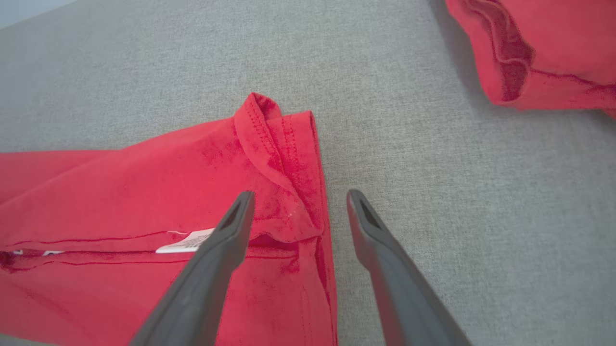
Please tell me the depth of point x=42, y=144 as seen from the camera. Reply in plain English. The camera sees point x=42, y=144 at a depth of 19.7 centimetres.
Straight-line distance, the white label seen at x=185, y=242 to the red hem seen at x=308, y=192? Reply in plain English. Between the white label seen at x=185, y=242 and the red hem seen at x=308, y=192, the distance is 8.9 centimetres.
Please identify which of point x=404, y=317 and the red hem seen at x=308, y=192 is nearest the camera. Reply in plain English. The nearer to the camera, of point x=404, y=317 and the red hem seen at x=308, y=192, is point x=404, y=317.
Given 30 centimetres, is point x=135, y=292 nearer the camera than that? yes
Which is closest to the camera between point x=456, y=249 and point x=457, y=39? Reply in plain English. Between point x=456, y=249 and point x=457, y=39, the one that comes first in depth is point x=456, y=249.
